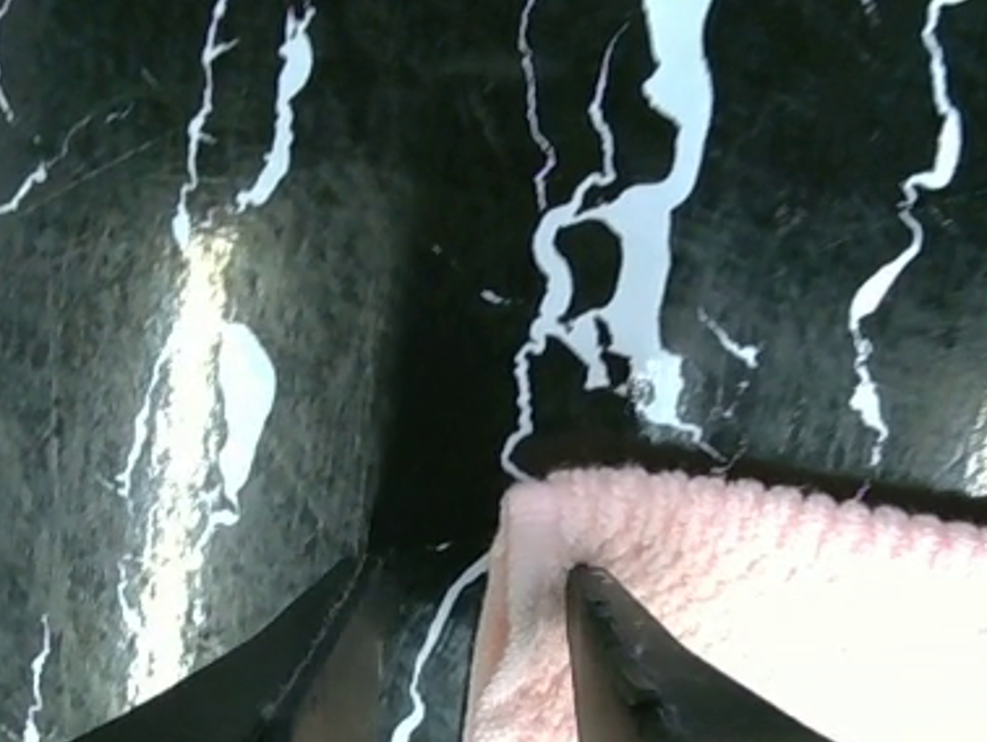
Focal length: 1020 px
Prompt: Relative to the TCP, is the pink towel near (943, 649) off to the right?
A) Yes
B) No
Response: A) Yes

